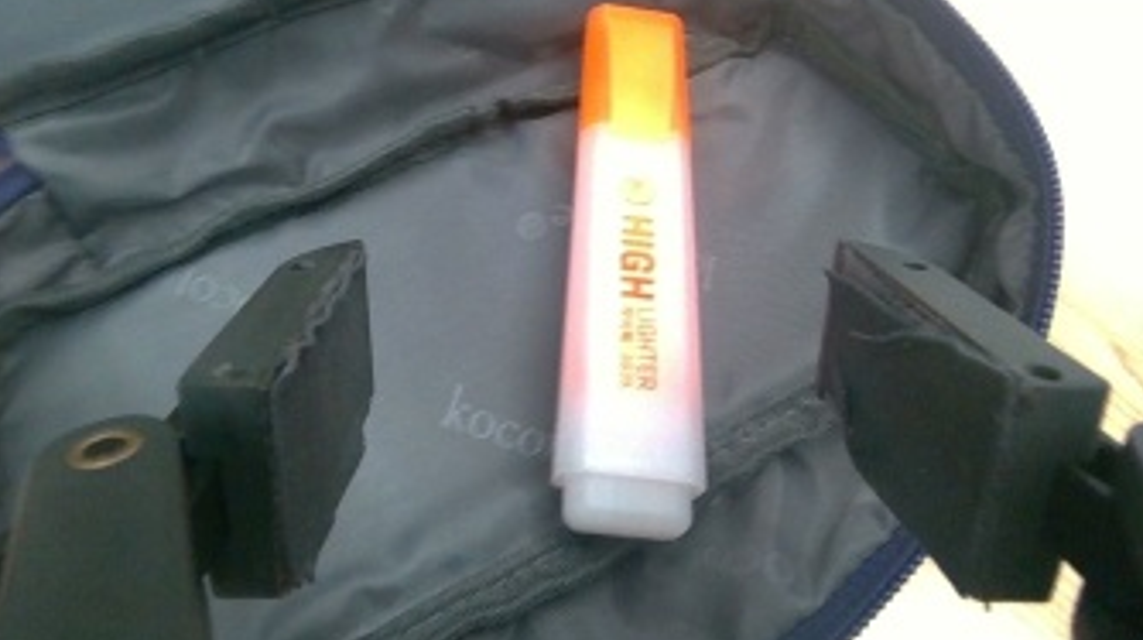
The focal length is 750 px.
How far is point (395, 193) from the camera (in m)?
0.17
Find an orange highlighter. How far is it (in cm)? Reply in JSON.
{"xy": [634, 302], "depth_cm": 13.7}
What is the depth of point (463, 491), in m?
0.14
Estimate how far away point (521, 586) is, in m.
0.13
